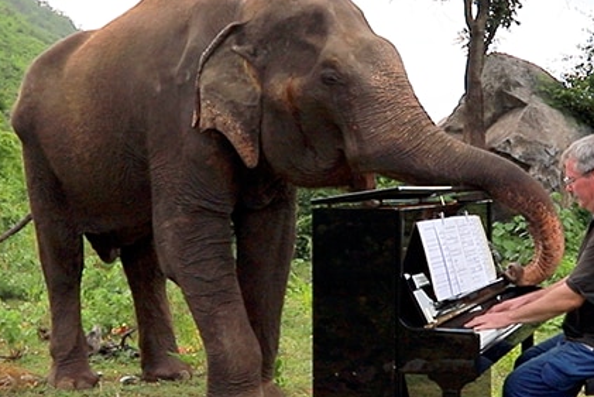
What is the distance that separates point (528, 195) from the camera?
5.12 metres

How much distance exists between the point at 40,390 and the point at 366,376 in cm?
353

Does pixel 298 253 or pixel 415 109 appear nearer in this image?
pixel 415 109

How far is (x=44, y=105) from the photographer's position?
762 centimetres

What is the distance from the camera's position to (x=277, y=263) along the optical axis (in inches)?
274

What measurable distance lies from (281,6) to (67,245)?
281cm

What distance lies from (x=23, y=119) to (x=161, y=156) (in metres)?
1.74

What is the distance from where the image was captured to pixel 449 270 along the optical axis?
209 inches

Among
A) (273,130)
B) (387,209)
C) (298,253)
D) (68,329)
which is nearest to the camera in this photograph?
(387,209)

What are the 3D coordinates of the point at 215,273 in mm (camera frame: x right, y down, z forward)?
(-477, 438, 6410)

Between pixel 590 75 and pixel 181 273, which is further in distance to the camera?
pixel 590 75

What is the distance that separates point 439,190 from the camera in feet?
18.5

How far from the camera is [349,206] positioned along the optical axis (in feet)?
17.1

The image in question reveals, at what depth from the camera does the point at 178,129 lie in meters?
6.41

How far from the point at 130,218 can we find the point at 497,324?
321 cm

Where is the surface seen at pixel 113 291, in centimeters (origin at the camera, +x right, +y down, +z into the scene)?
(-182, 93, 1095)

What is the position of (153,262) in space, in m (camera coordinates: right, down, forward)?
(-1.09, 0.48, 8.34)

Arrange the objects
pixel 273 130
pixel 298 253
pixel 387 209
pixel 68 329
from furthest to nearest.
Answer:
pixel 298 253, pixel 68 329, pixel 273 130, pixel 387 209

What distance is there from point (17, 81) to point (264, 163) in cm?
3294

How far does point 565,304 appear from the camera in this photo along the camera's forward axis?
197 inches

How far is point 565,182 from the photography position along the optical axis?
212 inches

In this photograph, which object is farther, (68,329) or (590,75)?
(590,75)

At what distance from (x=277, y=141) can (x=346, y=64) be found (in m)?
0.64
